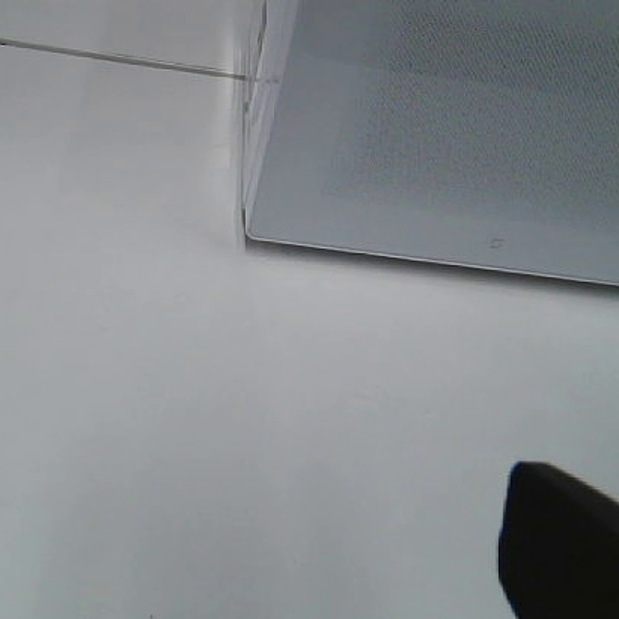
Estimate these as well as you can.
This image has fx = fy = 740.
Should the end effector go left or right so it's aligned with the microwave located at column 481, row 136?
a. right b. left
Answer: a.
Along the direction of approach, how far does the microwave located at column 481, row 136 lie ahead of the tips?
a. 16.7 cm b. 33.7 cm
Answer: b.
